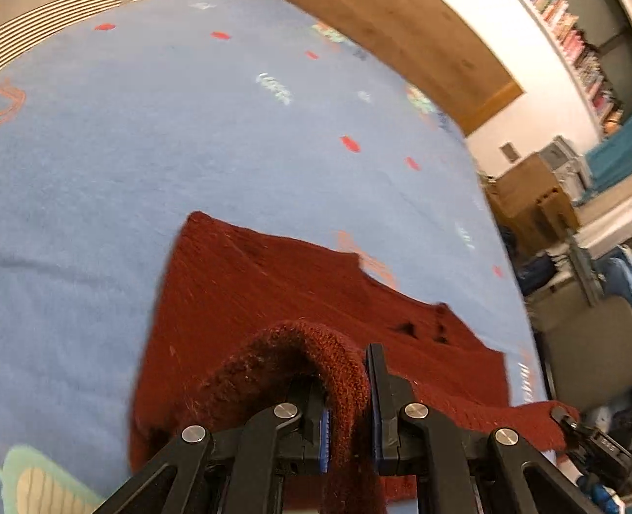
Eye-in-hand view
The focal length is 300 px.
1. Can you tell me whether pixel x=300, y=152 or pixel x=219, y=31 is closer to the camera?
Should be pixel x=300, y=152.
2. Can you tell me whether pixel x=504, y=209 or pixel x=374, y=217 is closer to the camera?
Should be pixel x=374, y=217.
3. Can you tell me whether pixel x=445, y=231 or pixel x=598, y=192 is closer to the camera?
Should be pixel x=445, y=231.
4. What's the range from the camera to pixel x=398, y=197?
It's about 57.7 cm away.
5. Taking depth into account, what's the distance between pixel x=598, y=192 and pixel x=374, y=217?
About 203.9 cm, straight-line.
